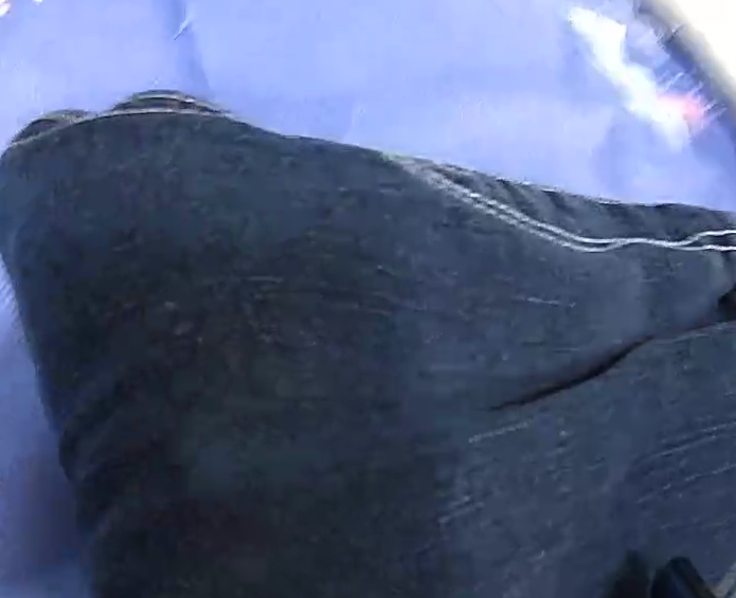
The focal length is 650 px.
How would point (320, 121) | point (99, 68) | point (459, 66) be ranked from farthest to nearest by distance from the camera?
1. point (459, 66)
2. point (320, 121)
3. point (99, 68)

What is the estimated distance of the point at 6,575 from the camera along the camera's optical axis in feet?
0.41

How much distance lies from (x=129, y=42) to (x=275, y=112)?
6.8cm

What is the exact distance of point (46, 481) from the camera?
14.3 centimetres

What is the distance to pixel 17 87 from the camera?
20.3 cm

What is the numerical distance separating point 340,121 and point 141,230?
18.7 centimetres

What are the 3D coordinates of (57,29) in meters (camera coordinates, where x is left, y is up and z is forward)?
(0.124, 0.111, 0.225)

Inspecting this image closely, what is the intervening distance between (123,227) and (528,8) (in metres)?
0.45

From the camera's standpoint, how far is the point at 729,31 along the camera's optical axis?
1.818 ft

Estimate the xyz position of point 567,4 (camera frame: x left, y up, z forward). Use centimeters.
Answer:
(-16.7, 26.7, 52.0)

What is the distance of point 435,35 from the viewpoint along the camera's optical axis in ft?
1.17

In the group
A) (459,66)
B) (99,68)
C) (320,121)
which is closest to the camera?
(99,68)

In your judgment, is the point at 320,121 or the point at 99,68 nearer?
the point at 99,68

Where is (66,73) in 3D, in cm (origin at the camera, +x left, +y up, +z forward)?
(11.3, 8.7, 21.7)

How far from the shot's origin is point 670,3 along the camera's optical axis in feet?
1.92

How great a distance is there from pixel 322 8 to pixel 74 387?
0.27 metres

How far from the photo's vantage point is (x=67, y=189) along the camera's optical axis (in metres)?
0.10

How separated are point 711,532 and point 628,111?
42.3cm

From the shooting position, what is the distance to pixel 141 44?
0.24 m

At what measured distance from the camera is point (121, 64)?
0.23 metres

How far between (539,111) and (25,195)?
33.3 centimetres

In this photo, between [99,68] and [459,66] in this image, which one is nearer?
[99,68]
